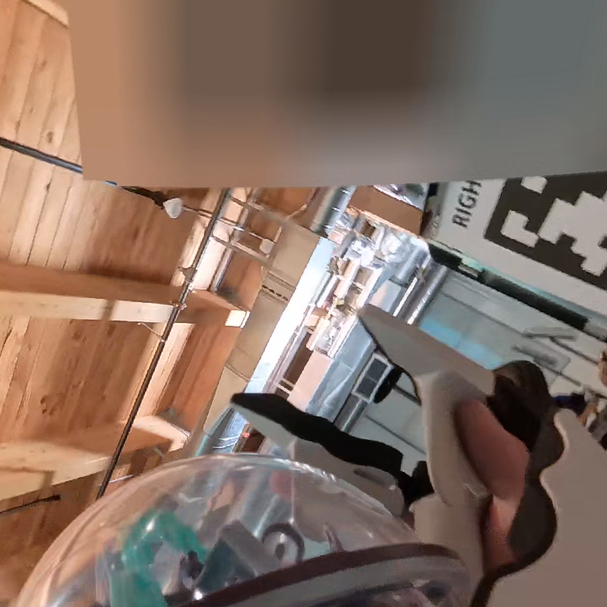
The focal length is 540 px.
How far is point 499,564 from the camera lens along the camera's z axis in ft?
0.709

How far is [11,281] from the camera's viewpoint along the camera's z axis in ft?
8.637

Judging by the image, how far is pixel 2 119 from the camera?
2.576 meters

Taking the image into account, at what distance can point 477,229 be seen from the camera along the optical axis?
0.727 m

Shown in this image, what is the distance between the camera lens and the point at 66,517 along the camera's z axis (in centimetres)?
431.9
